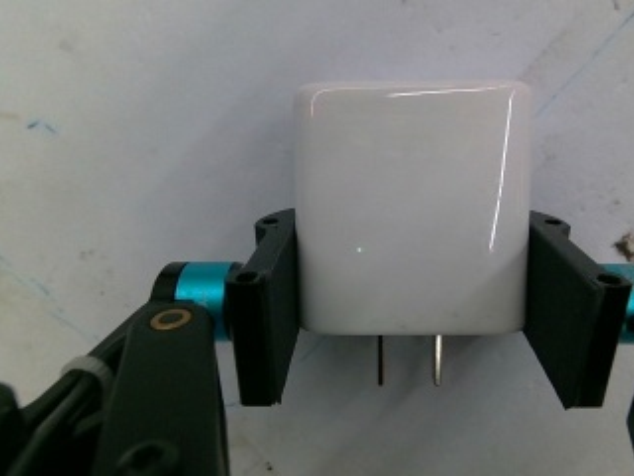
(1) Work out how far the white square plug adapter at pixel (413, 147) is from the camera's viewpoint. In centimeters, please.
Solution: 7.7 centimeters
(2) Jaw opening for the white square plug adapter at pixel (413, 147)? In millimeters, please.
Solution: 43 millimeters
